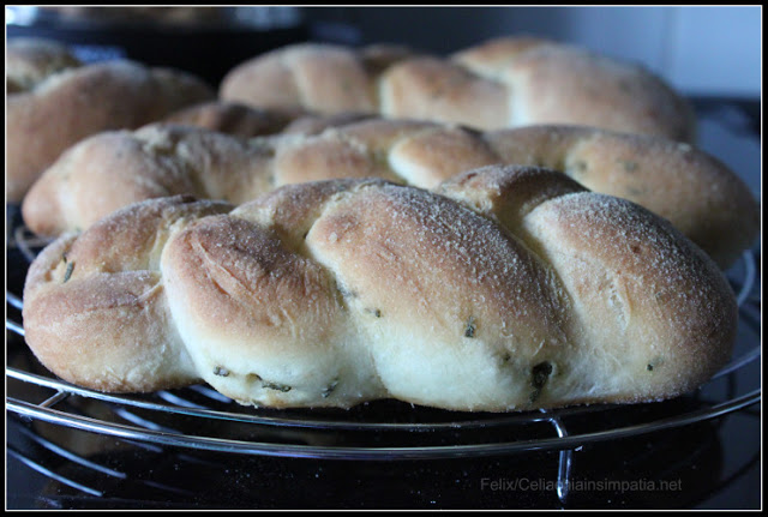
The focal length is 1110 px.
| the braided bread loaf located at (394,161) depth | 0.385 meters |
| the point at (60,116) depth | 0.440 meters |
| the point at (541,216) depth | 0.318 meters |
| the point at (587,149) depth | 0.384 meters |
